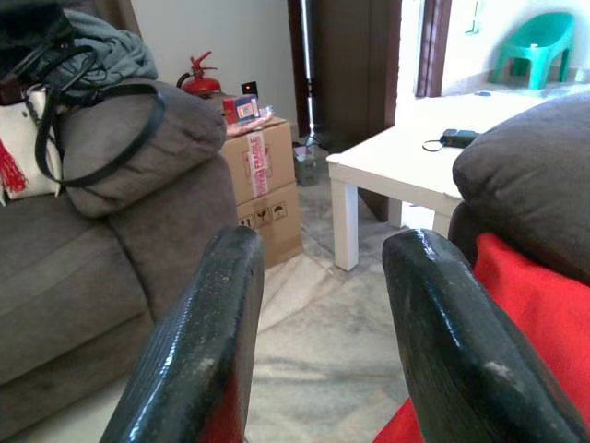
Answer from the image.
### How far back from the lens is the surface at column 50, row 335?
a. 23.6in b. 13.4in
a

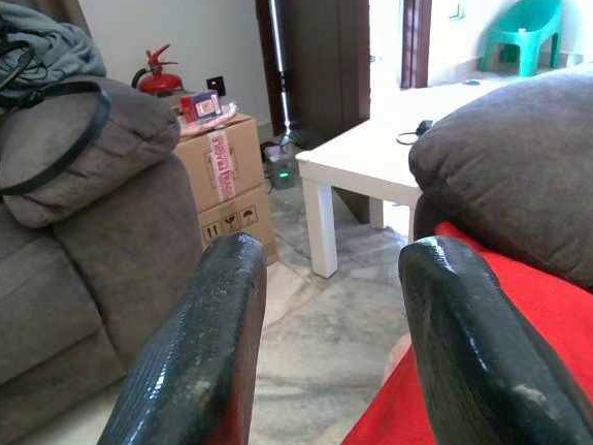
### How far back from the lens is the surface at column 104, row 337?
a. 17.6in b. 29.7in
b

